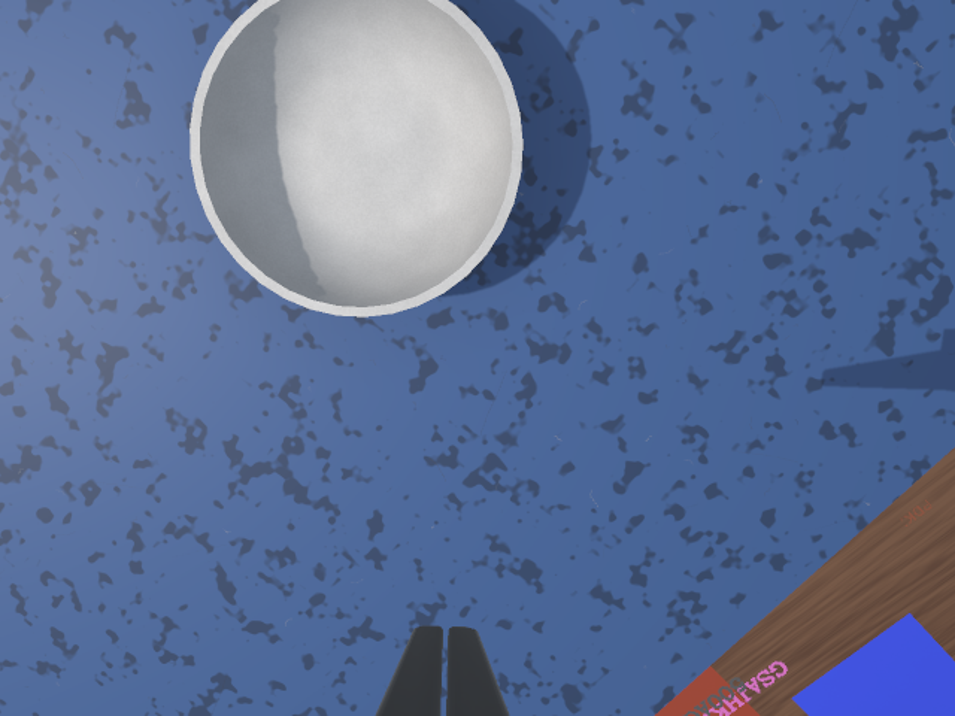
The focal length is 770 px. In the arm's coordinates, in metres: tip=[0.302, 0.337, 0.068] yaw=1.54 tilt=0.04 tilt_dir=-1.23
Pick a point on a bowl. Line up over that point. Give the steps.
Bowl: pixel (355, 149)
Where the gripper would land: (466, 394)
Error right in the image ≈ -0.039 m
Error up in the image ≈ 0.082 m
Image right, in the arm's axes = (cos(yaw), sin(yaw)) = (cos(1.54), sin(1.54)) = (0.031, 1.000)
Image up, in the arm's axes = (-sin(yaw), cos(yaw)) = (-1.000, 0.031)
Move = error right * image right + error up * image up = -0.039 * (0.031, 1.000) + 0.082 * (-1.000, 0.031) = (-0.083, -0.036) m
Goal = tip + move = (0.302, 0.337) + (-0.083, -0.036) = (0.219, 0.301) m
Distance to move = sqrt((-0.083)^2 + (-0.036)^2) = 0.090 m
Already lined up (within 0.02 m)? 0.090 >= 0.02, so no
